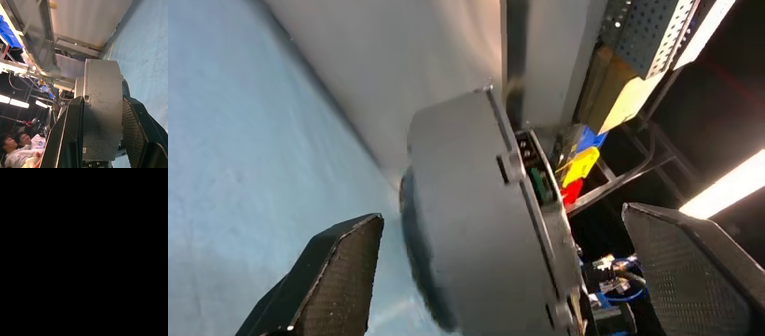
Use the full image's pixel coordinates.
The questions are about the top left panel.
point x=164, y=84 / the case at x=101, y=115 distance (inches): 10
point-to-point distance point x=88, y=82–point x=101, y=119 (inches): 1
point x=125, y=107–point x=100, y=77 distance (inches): 1
